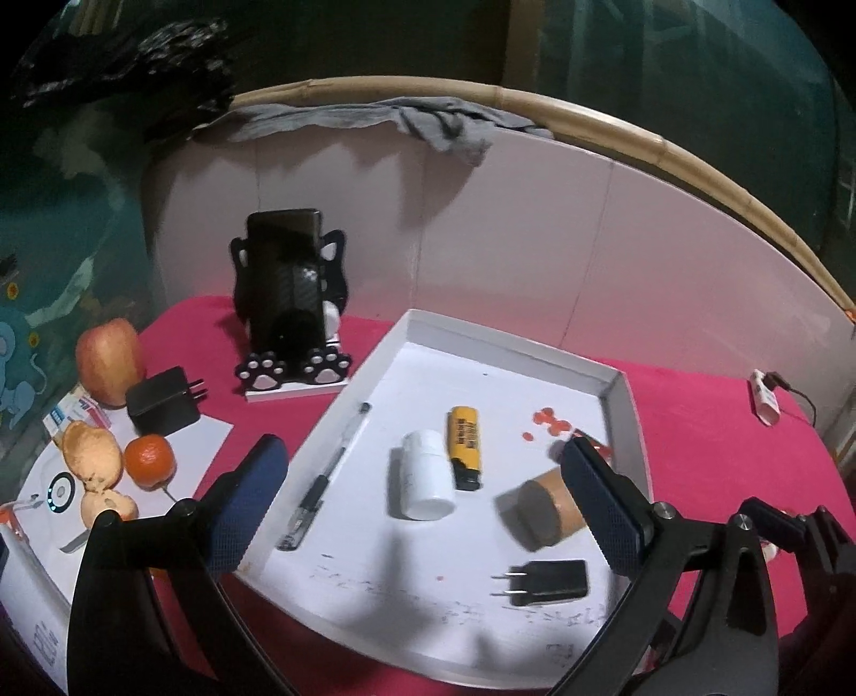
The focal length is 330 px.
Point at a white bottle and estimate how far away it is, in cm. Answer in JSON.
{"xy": [426, 467], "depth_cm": 20.6}
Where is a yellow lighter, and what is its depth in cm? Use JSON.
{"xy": [465, 455], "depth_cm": 24.5}
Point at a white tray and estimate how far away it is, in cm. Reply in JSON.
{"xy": [399, 590], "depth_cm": 16.5}
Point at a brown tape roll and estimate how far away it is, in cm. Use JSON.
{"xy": [548, 508], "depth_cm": 18.5}
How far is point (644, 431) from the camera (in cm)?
29.7
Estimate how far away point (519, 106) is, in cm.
27.3
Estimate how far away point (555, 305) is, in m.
0.374
